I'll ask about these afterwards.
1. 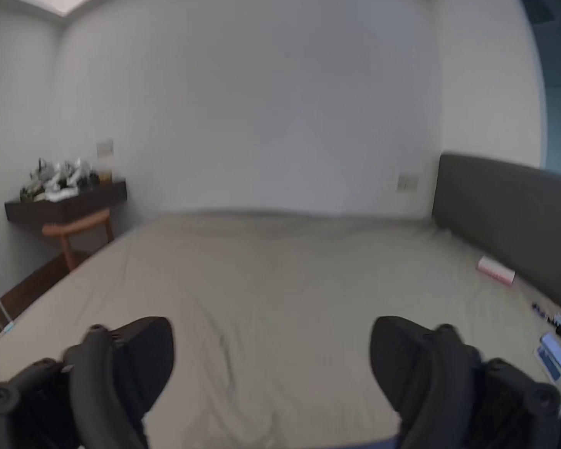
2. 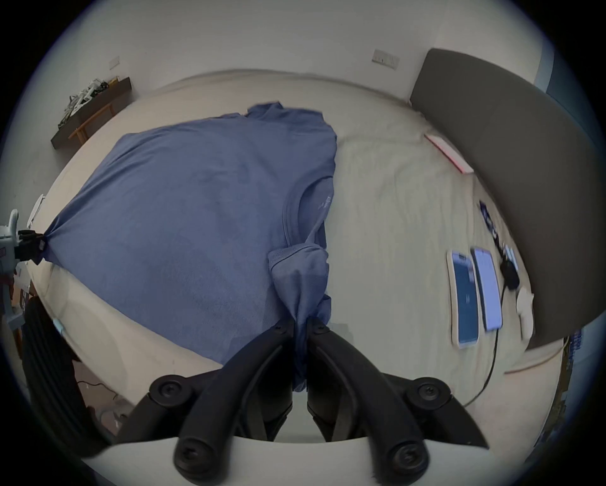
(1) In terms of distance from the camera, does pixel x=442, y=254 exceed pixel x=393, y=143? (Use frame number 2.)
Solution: No.
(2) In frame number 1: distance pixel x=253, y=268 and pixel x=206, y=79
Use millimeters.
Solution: 1155 mm.
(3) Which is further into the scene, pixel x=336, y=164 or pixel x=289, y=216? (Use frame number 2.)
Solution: Pixel x=336, y=164.
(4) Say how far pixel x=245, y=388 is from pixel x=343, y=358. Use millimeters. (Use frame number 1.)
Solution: 227 mm.
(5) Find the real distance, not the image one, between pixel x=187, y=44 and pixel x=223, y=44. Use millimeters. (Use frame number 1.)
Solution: 253 mm.
